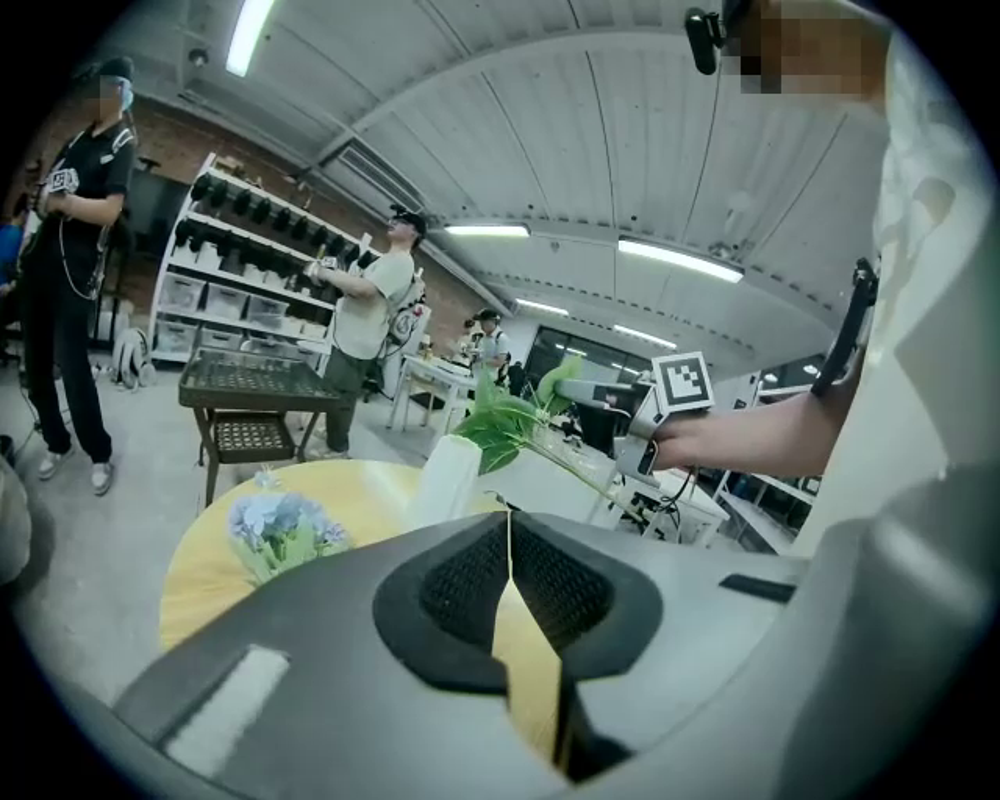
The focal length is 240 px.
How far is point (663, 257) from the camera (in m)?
1.686
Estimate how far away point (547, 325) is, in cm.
498.6
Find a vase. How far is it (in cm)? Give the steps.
Pixel: (444, 475)
Endpoints: (420, 478), (471, 499)
Span in the image = sqrt((471 - 420)^2 + (499 - 478)^2) = 55 px
True span: about 5.9 cm
Depth = focal length * true span / span in the image = 240 * 5.9 / 55 = 25.7 cm
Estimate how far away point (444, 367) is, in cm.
219.8
